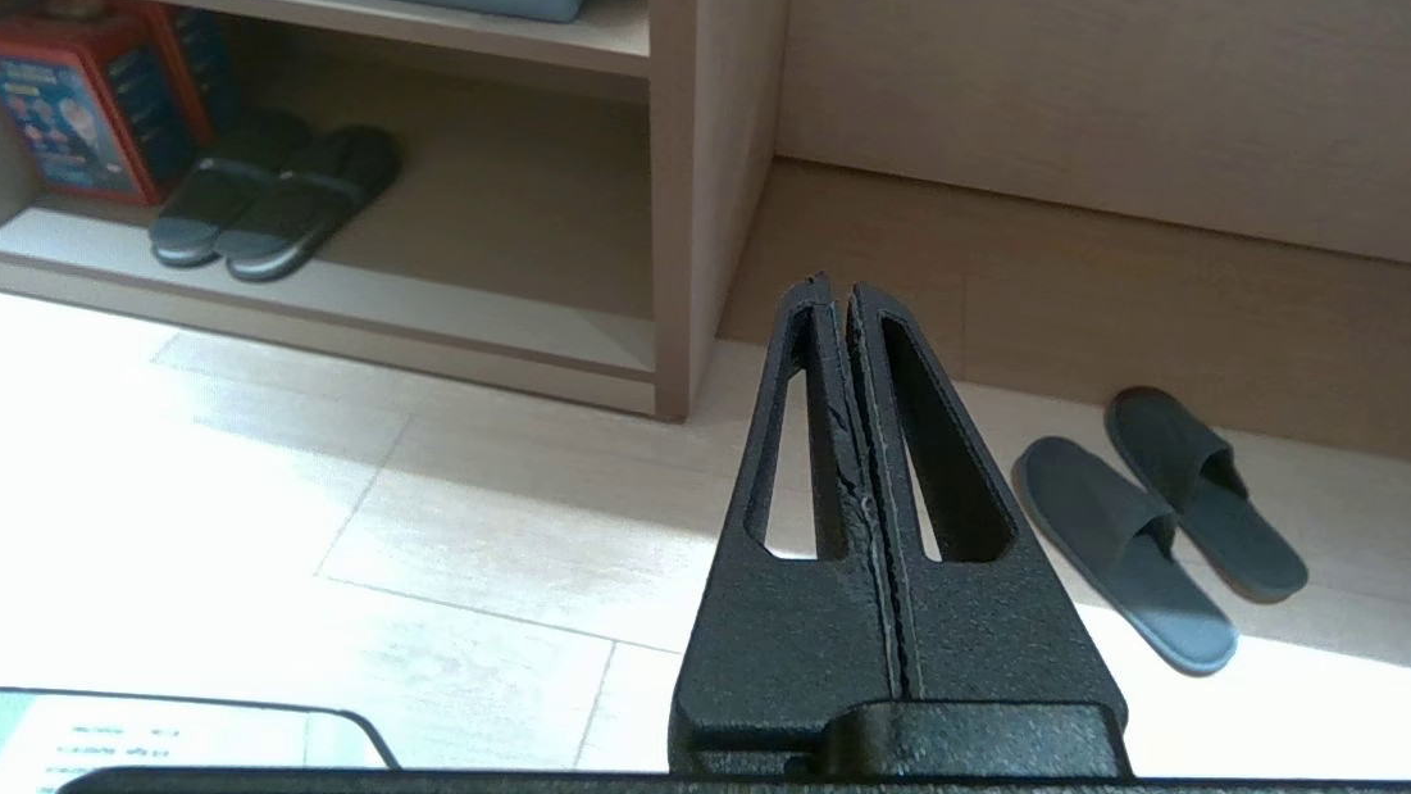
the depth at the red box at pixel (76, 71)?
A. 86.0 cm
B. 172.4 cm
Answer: A
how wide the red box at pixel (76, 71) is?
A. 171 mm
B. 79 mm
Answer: A
